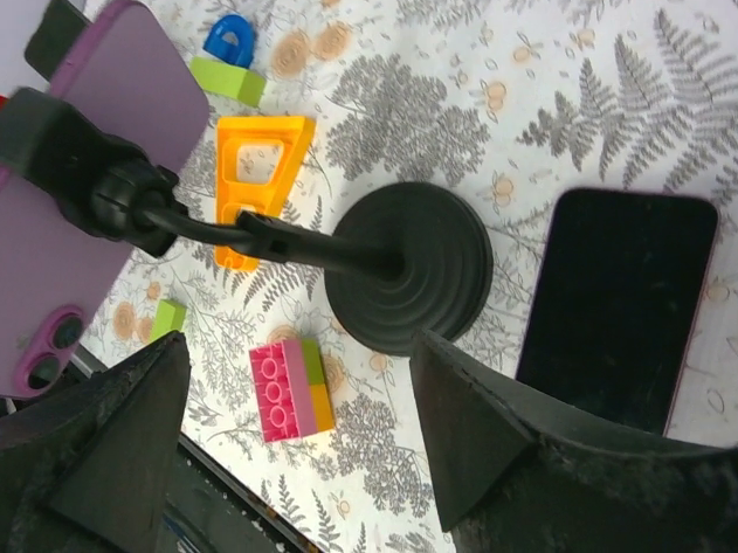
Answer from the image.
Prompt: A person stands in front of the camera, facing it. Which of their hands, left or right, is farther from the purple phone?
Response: Left

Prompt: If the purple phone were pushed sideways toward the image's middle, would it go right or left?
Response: Right

